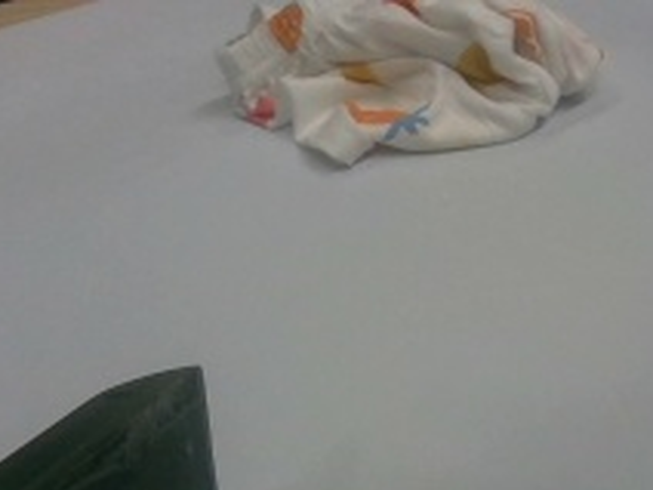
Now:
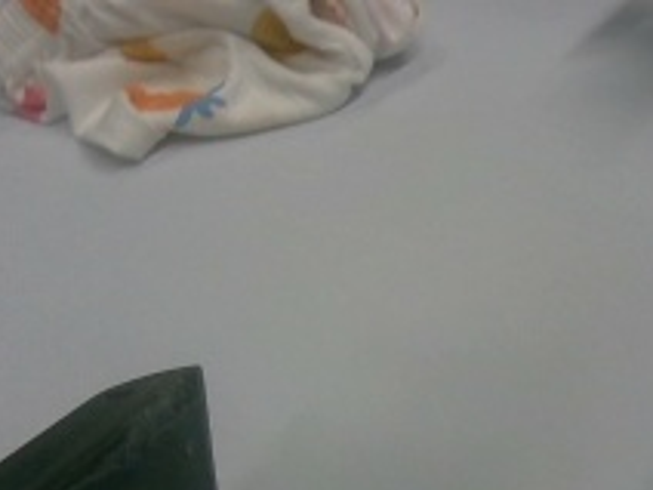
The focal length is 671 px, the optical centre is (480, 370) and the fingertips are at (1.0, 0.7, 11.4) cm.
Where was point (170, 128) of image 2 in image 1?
[378, 140]
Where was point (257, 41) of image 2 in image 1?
[460, 71]
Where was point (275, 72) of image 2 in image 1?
[473, 99]
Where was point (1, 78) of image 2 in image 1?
[242, 88]
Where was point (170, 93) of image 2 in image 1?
[380, 111]
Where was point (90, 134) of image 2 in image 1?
[311, 139]
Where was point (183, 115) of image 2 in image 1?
[391, 130]
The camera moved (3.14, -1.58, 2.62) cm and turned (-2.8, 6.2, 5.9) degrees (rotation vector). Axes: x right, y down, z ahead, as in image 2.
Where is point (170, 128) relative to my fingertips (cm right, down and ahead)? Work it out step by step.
In image 1: (378, 140)
Lens distortion: small
With the camera's turn undone = (378, 140) rotated by (2.8, -6.2, -5.9) degrees = (274, 113)
Parallax in x = 274 - 170 = 104 px
Pixels from centre = 274 - 480 = -206 px
Depth = (focal length × move right - pixels from centre × move ahead) / parallax = (671 × 3.14 - (-206) × 2.62) / 104 = (2106.94 - (-539.72)) / 104 = 2646.66 / 104 = 25.4 cm
Right of the camera ≈ -11.9 cm
Down from the camera ≈ -9.3 cm
From the fingertips = (right, down, depth) - fingertips = (-11.9, -9.3, 25.4) - (1.0, 0.7, 11.4) = (-12.9, -10.0, 14.0) cm
Would closing now pinch that exact spot? no
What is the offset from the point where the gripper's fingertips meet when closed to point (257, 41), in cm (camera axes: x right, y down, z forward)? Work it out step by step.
In image 1: (460, 71)
Lens distortion: small
With the camera's turn undone = (460, 71) rotated by (2.8, -6.2, -5.9) degrees = (352, 35)
Parallax in x = 352 - 257 = 95 px
Pixels from centre = 352 - 480 = -128 px
Depth = (focal length × move right - pixels from centre × move ahead) / parallax = (671 × 3.14 - (-128) × 2.62) / 95 = (2106.94 - (-335.36)) / 95 = 2442.3 / 95 = 25.7 cm
Right of the camera = (x - centre x) × depth / focal length = (257 - 480) × 25.7 / 671 = -8.5 cm
Down from the camera = (y - centre y) × depth / focal length = (41 - 370) × 25.7 / 671 = -12.6 cm
From the fingertips = (right, down, depth) - fingertips = (-8.5, -12.6, 25.7) - (1.0, 0.7, 11.4) = (-9.5, -13.3, 14.3) cm
Would closing now pinch that exact spot? no
